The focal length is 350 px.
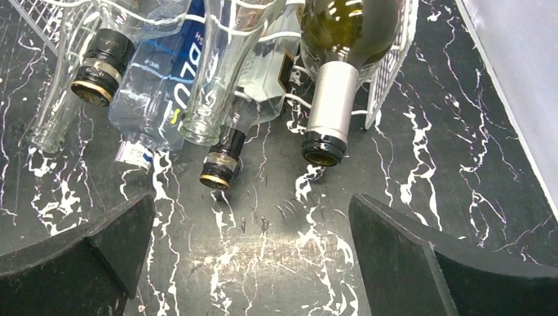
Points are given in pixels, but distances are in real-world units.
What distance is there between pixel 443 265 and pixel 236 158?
26.4cm

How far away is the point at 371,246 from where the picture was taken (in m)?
0.123

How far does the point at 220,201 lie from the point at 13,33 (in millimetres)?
370

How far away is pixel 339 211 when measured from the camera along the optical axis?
0.365 m

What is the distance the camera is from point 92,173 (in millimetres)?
371

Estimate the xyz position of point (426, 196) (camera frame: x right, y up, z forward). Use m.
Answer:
(0.151, -0.039, 0.374)

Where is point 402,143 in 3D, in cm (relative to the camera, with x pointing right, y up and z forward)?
(13.5, 1.6, 39.8)

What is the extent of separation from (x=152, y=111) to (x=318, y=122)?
0.169 meters

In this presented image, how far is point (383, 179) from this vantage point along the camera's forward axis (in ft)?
1.247

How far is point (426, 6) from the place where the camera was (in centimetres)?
47.9

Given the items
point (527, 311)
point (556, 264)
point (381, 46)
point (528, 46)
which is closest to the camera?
point (527, 311)

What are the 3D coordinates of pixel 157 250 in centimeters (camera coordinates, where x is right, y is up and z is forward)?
(-12.0, -9.1, 34.1)

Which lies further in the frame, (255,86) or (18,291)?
(255,86)

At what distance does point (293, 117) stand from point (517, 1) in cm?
30.3

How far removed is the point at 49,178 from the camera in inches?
14.42

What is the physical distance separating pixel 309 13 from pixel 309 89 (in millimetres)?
158

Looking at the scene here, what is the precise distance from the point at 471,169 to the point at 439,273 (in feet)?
1.154

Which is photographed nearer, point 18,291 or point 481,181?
point 18,291

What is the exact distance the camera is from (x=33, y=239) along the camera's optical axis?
340 millimetres

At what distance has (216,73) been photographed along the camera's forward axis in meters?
0.257

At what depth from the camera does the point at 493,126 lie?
410 millimetres

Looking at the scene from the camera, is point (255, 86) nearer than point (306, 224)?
Yes

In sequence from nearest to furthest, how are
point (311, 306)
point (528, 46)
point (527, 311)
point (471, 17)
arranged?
1. point (527, 311)
2. point (311, 306)
3. point (528, 46)
4. point (471, 17)
